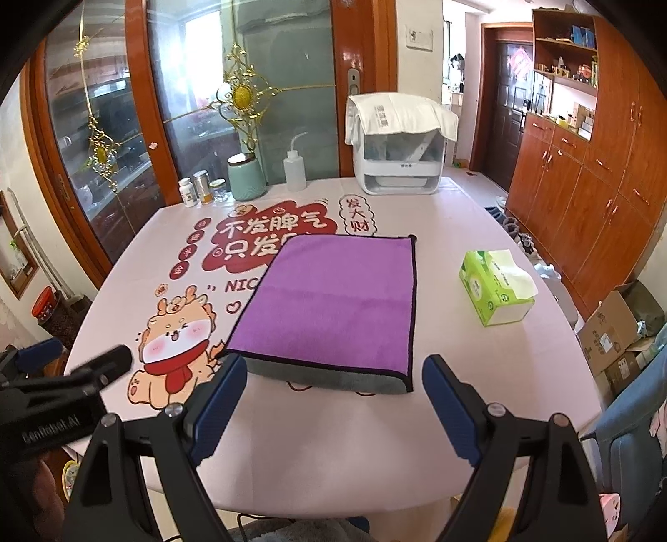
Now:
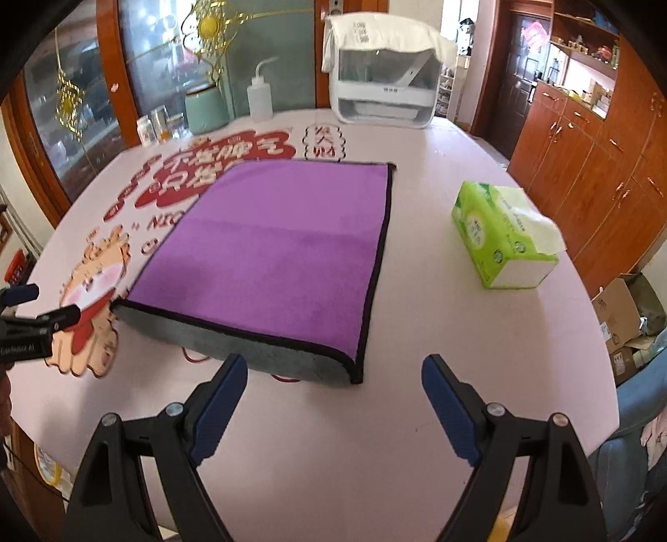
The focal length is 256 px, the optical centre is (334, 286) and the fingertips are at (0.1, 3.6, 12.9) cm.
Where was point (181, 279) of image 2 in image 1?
[275, 334]
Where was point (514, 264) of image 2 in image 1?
[501, 309]
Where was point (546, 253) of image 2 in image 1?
[524, 298]
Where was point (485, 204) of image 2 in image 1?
[481, 269]
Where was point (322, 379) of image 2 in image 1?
[389, 391]
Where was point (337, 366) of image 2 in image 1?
[399, 382]
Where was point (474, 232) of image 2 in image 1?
[474, 288]
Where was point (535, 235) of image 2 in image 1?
[515, 287]
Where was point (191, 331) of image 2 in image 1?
[297, 369]
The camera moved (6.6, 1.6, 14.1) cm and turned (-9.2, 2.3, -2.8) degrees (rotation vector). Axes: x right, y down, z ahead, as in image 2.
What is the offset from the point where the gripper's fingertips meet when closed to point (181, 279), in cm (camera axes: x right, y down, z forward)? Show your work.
In image 1: (275, 334)
Lens distortion: too large to triangulate
Estimated depth: about 26.0 cm
Right of the camera: about -17.9 cm
Down from the camera: about -0.8 cm
Offset = (right, down, depth) - fingertips = (-17.9, -0.8, 26.0) - (0.1, 3.6, 12.9) = (-18.0, -4.4, 13.1) cm
Is that point where the fingertips would close? no
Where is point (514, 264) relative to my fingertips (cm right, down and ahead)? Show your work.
In image 1: (501, 309)
Lens distortion: too large to triangulate
Estimated depth: about 21.8 cm
Right of the camera: about 18.8 cm
Down from the camera: about -2.3 cm
Offset = (right, down, depth) - fingertips = (18.8, -2.3, 21.8) - (0.1, 3.6, 12.9) = (18.7, -5.9, 8.9) cm
Is that point where the fingertips would close? no
